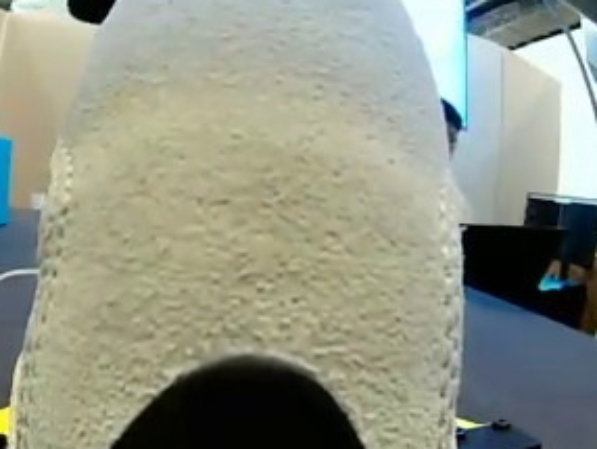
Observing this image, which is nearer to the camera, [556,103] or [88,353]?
[88,353]

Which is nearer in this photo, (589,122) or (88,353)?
(88,353)

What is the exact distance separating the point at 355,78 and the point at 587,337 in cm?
40.6

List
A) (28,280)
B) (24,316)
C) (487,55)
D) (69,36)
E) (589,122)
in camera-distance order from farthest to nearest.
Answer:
(589,122) > (487,55) > (69,36) > (28,280) > (24,316)

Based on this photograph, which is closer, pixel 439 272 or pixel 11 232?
pixel 439 272

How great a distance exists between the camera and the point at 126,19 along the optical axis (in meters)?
0.062

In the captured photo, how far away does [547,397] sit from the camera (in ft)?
0.697

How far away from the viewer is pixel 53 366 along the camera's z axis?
4.8 centimetres

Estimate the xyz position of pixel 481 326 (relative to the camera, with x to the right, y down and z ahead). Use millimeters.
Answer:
(162, 87, 357)

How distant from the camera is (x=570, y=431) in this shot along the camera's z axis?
172mm

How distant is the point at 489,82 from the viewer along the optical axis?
94.30 inches

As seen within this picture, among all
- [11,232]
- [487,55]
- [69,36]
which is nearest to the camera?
[11,232]

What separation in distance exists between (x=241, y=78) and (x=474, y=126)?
2.584m

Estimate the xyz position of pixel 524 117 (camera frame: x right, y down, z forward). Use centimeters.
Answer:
(151.6, -68.8, 258.4)

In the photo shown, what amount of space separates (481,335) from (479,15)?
4.979 meters

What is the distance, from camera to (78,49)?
2160mm

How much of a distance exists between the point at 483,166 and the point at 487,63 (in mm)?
622

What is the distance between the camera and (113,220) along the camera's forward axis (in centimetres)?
5.2

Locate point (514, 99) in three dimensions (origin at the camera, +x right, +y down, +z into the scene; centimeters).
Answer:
(141.2, -78.7, 251.9)

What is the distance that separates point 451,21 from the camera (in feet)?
5.526

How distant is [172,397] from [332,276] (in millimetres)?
24

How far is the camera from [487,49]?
2372 mm

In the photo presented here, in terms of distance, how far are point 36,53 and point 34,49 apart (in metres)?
0.033
